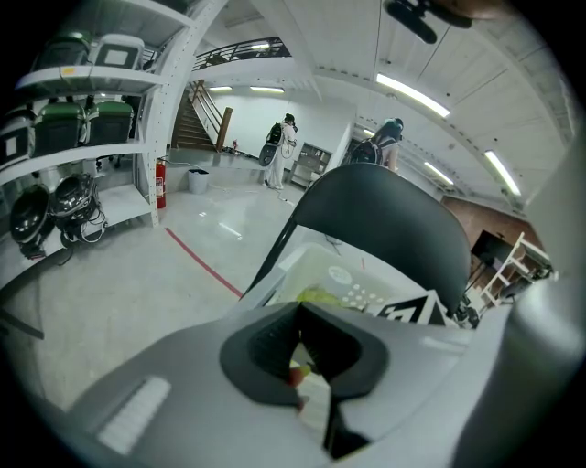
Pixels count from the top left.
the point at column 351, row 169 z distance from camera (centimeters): 25.0
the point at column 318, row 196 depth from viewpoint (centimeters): 25.5
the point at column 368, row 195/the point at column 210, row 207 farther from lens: point at column 210, row 207
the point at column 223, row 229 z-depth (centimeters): 113.7
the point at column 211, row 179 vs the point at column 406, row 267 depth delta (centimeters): 147.8
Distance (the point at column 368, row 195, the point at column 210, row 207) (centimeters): 156.7
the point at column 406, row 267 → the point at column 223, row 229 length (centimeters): 126.0
